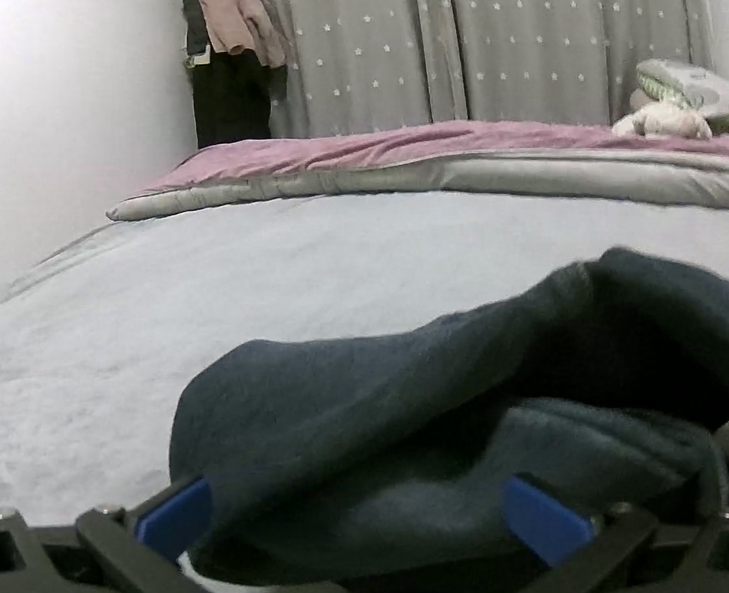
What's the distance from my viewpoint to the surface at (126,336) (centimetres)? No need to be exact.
56
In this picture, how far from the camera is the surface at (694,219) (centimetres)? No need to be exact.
70
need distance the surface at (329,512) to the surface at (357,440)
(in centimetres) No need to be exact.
3
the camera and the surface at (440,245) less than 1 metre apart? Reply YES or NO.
YES
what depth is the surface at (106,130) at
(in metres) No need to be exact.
1.86
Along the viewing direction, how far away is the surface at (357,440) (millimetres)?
147
